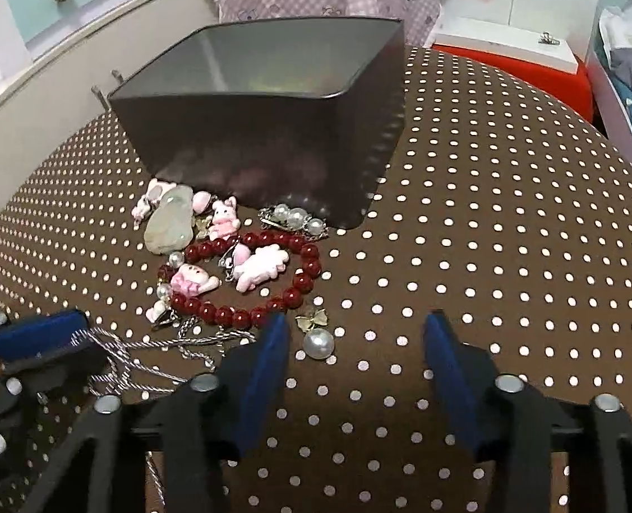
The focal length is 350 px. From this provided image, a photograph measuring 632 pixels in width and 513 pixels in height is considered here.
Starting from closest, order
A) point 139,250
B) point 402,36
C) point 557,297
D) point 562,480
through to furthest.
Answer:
point 562,480
point 557,297
point 402,36
point 139,250

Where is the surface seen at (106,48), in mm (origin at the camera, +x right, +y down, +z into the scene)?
(-510, -466, 592)

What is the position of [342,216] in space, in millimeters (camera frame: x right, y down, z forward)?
(12, -18, 153)

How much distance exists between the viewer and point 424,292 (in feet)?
0.441

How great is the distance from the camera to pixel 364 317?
13.3 centimetres

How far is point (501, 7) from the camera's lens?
3.305 ft

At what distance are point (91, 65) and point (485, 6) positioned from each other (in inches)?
56.96

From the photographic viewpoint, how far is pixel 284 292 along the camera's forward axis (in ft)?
0.456

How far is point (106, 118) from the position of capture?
0.955 ft

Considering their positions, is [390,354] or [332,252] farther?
[332,252]

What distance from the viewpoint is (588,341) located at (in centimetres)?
10.6

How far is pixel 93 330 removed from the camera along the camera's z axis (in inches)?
5.85

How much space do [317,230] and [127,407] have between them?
0.109m

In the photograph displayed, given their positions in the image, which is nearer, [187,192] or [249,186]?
[249,186]

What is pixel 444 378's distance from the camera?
0.089 m

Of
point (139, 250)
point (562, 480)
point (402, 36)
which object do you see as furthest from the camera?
point (139, 250)

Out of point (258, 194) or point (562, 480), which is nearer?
point (562, 480)

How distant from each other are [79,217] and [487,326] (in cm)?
25.3

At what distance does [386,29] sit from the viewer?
143 millimetres

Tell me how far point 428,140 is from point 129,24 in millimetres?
840

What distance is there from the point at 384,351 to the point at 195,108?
0.126 meters

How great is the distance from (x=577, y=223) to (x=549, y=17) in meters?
1.487

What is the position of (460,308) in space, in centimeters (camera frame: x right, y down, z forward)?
(5.6, 2.1, 12.7)
